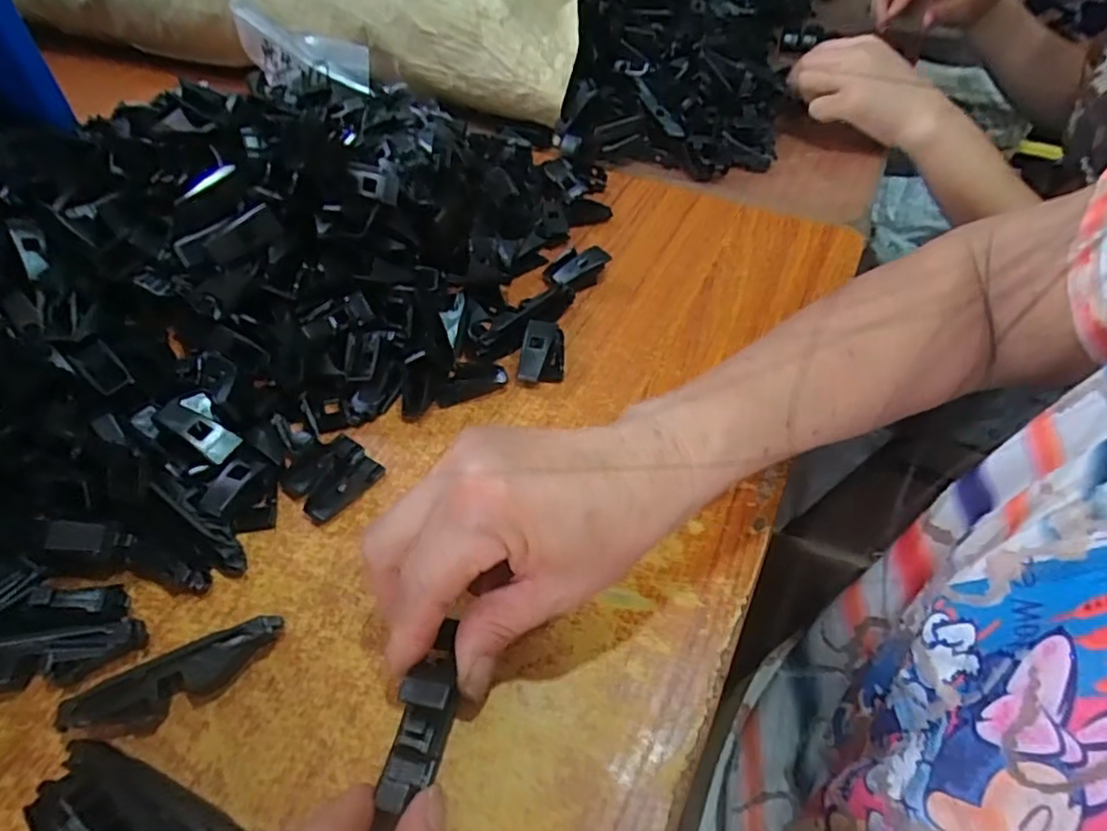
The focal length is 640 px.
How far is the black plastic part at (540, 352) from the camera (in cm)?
38.3
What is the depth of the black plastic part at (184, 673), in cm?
25.5
